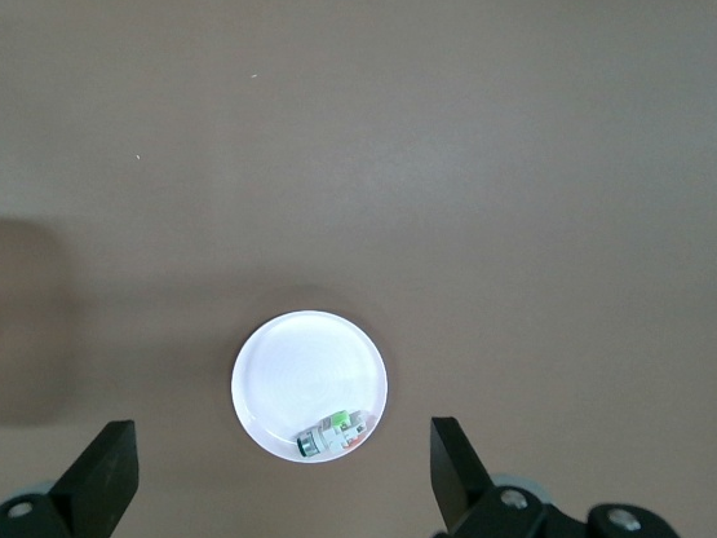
Compared with the fingertips, the small white plate at <309, 366> sits off to the side by 0.6 cm to the right.
The gripper's remaining advance to be level with the small white plate at <309, 366> is 42.7 cm.
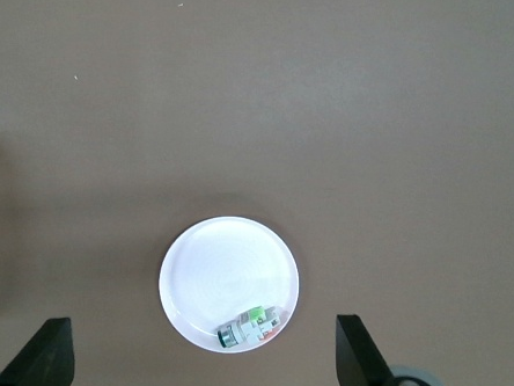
Compared with the fingertips, the small white plate at <227, 267> sits off to the side by 0.6 cm to the right.
The gripper's remaining advance to be level with the small white plate at <227, 267> is 42.6 cm.
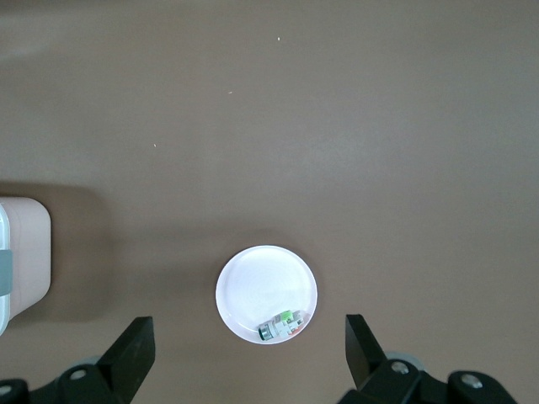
Compared with the fingertips, the small white plate at <266, 281> sits off to the side by 0.6 cm to the right.
The gripper's remaining advance to be level with the small white plate at <266, 281> is 42.7 cm.
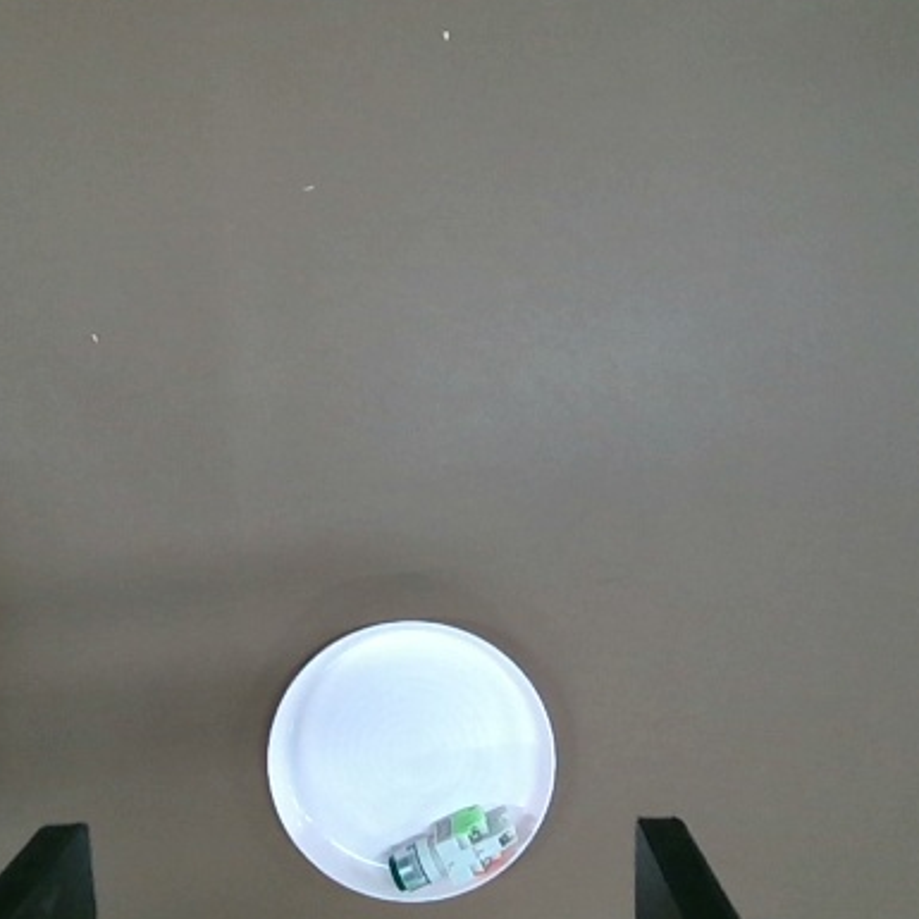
Compared with the fingertips, the small white plate at <411, 724> sits off to the side by 0.6 cm to the right.
The gripper's remaining advance to be level with the small white plate at <411, 724> is 42.7 cm.
